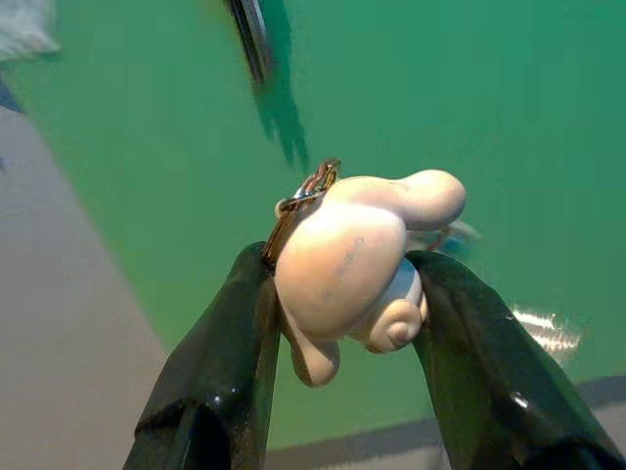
the camera and the point at (53, 443) less than 10 cm apart?
no
Is the point at (541, 174) or is the point at (502, 45) the farther one from the camera?
the point at (541, 174)
Identify the one closer to the camera: the point at (53, 385) or the point at (22, 57).
the point at (22, 57)
how far away is the point at (324, 113) from the camera in this shot
16.0 cm
How far back from the lens is the point at (335, 14)?
14.4 cm
Taking depth into account, what's the distance between the point at (502, 45) and the point at (324, 113)?
7.4 cm
Straight-line distance, the point at (53, 385) to the point at (53, 443)?
5.4 cm
